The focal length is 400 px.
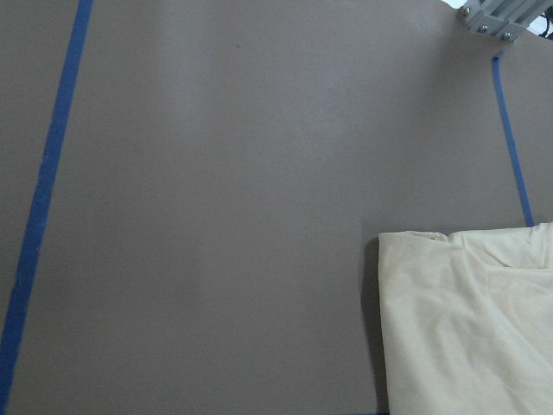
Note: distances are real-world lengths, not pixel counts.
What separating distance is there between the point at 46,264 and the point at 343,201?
0.208 m

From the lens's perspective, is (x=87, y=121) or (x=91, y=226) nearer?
(x=91, y=226)

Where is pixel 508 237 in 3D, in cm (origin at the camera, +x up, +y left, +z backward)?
(-2.4, -20.3, -35.1)

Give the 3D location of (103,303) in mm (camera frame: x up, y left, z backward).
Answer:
(-56, 104, -240)

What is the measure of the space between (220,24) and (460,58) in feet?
0.822

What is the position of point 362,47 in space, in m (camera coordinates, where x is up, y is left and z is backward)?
(0.153, -0.081, -0.379)

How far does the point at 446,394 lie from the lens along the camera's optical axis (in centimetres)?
27.1

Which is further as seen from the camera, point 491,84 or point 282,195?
point 491,84

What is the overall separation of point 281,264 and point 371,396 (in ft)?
0.354

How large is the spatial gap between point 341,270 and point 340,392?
0.270 ft

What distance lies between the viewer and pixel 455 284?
31.4cm

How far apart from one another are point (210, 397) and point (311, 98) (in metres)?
0.239

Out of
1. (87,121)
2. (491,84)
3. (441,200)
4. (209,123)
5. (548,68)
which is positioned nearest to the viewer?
(87,121)

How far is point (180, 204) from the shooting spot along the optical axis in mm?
275

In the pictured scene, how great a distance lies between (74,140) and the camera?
0.267m

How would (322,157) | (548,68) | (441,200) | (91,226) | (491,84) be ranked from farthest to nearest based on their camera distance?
(548,68) → (491,84) → (441,200) → (322,157) → (91,226)

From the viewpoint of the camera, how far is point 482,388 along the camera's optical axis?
0.923ft

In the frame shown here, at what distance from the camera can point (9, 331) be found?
221 millimetres

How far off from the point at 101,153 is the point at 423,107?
283 mm

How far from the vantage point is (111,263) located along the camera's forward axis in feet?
0.817

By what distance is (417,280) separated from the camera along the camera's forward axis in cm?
30.6

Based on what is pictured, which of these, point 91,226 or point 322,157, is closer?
point 91,226

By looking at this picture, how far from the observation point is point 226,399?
0.243 metres
